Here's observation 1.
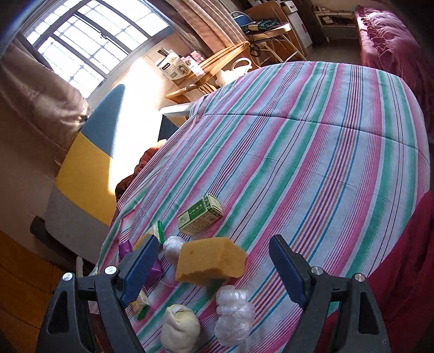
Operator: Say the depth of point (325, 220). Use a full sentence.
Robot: From the lens, point (325, 220) is about 15.5 cm away.
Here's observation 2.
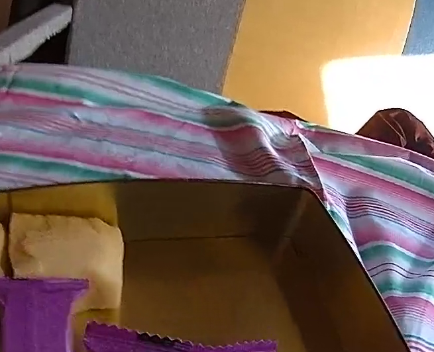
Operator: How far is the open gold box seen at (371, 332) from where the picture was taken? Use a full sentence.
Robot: The scene depth at the open gold box seen at (371, 332) is 22.1 cm.
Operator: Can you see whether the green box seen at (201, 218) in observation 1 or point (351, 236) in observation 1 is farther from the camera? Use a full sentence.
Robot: Depth comparison of the green box seen at (201, 218) in observation 1 and point (351, 236) in observation 1: the farther is the green box seen at (201, 218) in observation 1.
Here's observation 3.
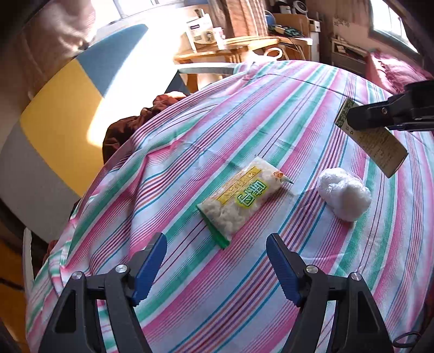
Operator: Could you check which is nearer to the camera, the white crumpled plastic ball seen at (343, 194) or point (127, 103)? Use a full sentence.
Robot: When the white crumpled plastic ball seen at (343, 194) and point (127, 103) are compared by distance to the camera, the closer is the white crumpled plastic ball seen at (343, 194).
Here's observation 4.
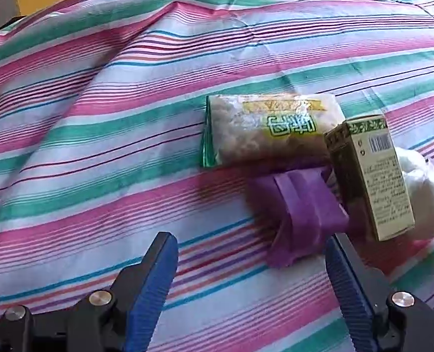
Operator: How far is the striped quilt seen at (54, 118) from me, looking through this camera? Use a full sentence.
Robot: The camera is separated from the striped quilt seen at (54, 118) by 21.0 cm.
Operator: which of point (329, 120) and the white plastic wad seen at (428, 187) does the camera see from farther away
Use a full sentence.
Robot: Given point (329, 120) and the white plastic wad seen at (428, 187), the farther one from the lens is point (329, 120).
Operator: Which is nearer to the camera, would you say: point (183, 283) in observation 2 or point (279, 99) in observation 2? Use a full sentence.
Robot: Comparing point (183, 283) in observation 2 with point (279, 99) in observation 2, the nearer to the camera is point (183, 283) in observation 2.
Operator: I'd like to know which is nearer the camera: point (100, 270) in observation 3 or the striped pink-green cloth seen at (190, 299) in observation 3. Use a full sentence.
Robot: When point (100, 270) in observation 3 and the striped pink-green cloth seen at (190, 299) in observation 3 are compared by distance to the camera, the closer is the striped pink-green cloth seen at (190, 299) in observation 3.
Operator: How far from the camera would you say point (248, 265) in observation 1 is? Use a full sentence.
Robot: The distance between the lens and point (248, 265) in observation 1 is 19.1 cm.
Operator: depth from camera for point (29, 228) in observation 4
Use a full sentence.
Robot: Point (29, 228) in observation 4 is at a depth of 16.5 cm.
